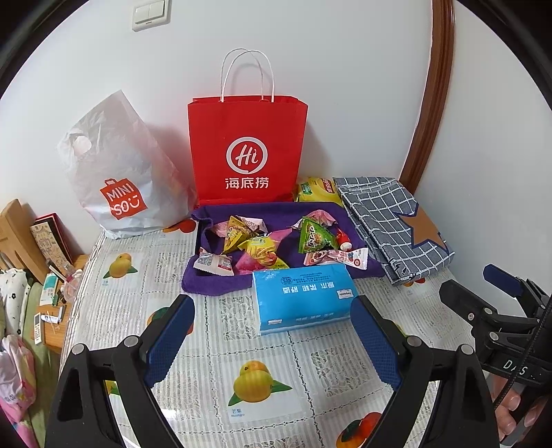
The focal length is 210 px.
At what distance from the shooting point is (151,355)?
2.48 inches

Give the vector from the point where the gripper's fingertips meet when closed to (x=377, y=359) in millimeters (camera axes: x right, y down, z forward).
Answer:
(46, 18, -57)

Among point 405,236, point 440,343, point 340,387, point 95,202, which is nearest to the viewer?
point 340,387

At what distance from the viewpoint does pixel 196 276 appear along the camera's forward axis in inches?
12.74

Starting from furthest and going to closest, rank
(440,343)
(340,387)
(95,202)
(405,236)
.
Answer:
(405,236) → (95,202) → (440,343) → (340,387)

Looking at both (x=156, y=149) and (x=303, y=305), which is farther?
(x=156, y=149)

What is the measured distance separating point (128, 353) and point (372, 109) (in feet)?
2.216

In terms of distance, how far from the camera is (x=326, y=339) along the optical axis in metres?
0.297

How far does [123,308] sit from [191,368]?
0.169m

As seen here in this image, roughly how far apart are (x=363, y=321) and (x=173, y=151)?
1.741 feet

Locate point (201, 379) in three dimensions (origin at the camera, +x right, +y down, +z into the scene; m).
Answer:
(-0.098, 0.194, 0.235)

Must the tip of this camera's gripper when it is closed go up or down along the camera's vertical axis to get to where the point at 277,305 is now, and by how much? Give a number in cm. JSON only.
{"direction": "down", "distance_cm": 5.4}

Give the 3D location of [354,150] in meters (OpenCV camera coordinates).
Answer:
(0.247, -0.267, 0.562)

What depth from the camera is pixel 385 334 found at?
0.074 meters

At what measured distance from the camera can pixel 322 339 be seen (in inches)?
11.67

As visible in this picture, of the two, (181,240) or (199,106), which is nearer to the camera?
(199,106)

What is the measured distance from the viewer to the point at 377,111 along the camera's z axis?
0.474m

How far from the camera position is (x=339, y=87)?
0.417 meters

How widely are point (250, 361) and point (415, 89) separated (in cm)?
81.3

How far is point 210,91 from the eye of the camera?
0.375 meters

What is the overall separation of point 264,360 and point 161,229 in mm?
367

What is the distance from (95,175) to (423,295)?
0.711 metres

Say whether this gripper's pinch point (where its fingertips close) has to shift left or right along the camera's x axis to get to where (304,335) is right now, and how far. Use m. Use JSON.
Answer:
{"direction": "right", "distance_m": 0.050}

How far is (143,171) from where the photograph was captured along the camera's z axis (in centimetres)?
32.9

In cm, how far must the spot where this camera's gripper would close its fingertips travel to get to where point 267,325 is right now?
16.0

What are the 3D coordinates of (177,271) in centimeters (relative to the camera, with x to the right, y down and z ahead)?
(-17.9, 6.1, 37.1)
